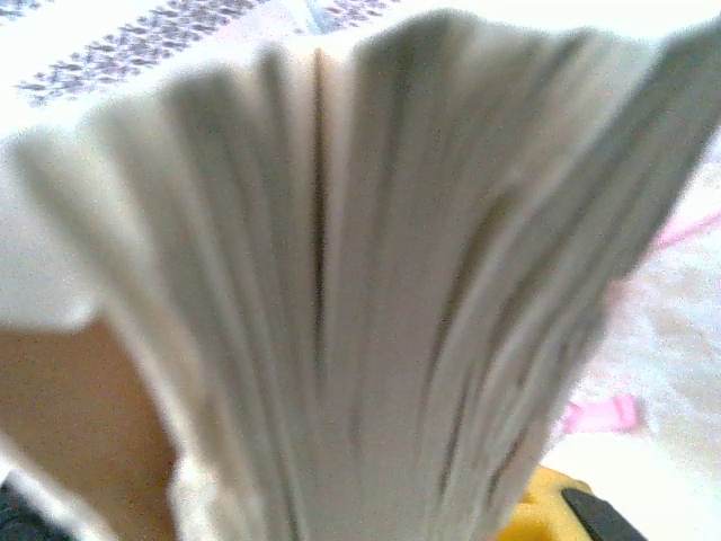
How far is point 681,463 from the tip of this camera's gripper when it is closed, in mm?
294

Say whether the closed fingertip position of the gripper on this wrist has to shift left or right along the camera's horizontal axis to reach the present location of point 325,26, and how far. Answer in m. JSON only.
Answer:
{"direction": "left", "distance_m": 0.070}

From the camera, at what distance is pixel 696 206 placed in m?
0.454

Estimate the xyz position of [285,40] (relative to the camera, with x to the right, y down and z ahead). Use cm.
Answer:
(-14.2, -44.3, 82.9)

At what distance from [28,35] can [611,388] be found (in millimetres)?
839

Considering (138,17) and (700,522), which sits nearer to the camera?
(700,522)

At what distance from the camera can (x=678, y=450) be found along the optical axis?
0.290 m

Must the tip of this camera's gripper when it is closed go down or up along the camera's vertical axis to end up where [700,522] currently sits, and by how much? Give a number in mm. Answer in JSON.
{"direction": "down", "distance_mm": 109}

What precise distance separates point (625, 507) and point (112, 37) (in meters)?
0.854

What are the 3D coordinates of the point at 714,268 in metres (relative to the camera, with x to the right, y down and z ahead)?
(0.311, -0.006, 0.385)

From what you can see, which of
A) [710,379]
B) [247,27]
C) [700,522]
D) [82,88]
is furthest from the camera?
[247,27]

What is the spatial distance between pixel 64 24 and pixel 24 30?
0.053 metres

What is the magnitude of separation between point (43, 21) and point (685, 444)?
0.888m

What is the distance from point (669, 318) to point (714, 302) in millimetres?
35

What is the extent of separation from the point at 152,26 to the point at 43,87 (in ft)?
0.635

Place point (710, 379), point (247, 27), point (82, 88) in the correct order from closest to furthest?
1. point (710, 379)
2. point (82, 88)
3. point (247, 27)

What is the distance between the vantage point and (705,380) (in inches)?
12.42

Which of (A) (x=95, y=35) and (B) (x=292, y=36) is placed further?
(B) (x=292, y=36)

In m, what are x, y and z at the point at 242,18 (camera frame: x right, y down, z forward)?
(-0.210, -0.458, 0.783)

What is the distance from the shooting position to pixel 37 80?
0.625 metres

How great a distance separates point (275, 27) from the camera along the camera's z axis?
817 mm

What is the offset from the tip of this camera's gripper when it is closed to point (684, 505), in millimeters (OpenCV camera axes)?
(195, 104, 172)

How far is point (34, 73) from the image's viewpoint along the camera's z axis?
62.3 cm

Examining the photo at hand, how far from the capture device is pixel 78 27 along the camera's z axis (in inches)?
25.67

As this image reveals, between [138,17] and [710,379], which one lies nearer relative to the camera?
[710,379]

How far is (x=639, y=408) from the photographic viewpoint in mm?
324

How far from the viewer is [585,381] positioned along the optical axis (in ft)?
1.198
